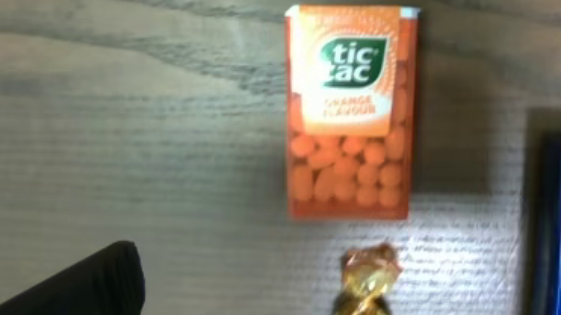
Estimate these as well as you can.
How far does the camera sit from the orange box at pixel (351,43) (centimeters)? Around 14.1 cm.
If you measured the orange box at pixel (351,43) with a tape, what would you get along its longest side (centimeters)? It's 6.4 cm long.
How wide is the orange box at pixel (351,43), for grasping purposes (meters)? I'd estimate 0.037 m.
